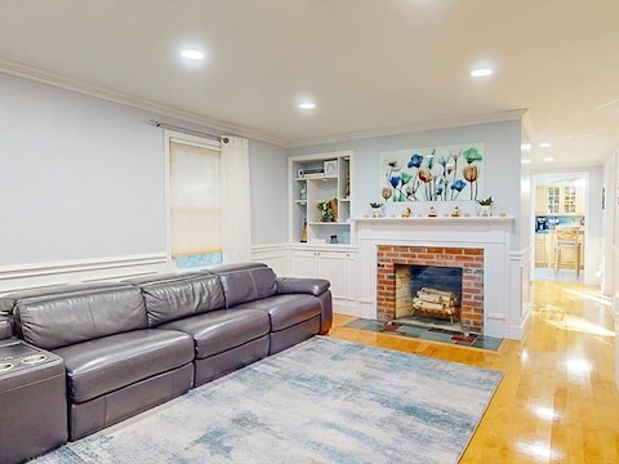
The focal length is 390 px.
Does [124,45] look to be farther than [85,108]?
No

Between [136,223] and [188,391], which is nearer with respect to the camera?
[188,391]

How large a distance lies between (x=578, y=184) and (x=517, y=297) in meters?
6.83

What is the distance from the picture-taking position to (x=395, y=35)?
91.6 inches

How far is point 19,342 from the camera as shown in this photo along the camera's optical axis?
263 centimetres

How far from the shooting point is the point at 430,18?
2112mm

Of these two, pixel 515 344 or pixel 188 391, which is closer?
pixel 188 391

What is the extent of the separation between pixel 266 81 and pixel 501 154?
2.60 metres

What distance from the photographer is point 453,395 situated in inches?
108

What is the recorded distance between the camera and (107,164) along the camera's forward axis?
12.1 feet

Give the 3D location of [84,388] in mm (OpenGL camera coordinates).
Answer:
(-1288, -906, -2371)

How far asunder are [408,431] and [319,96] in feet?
9.25

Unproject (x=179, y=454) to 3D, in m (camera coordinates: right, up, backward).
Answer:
(-0.70, -1.21, -2.19)

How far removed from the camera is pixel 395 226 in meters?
4.76

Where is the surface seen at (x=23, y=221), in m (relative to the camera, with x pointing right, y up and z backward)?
(-2.16, 0.08, -3.16)

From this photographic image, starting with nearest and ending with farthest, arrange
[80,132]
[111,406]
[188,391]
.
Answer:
1. [111,406]
2. [188,391]
3. [80,132]

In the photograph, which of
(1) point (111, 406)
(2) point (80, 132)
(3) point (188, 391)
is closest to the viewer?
(1) point (111, 406)

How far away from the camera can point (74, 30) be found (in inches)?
96.3

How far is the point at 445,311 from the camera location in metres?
4.64

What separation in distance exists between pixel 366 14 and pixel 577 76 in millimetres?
1905

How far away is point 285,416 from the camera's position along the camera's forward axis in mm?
2545

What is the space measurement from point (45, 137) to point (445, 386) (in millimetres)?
3696

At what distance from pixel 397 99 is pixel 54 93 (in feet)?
9.50
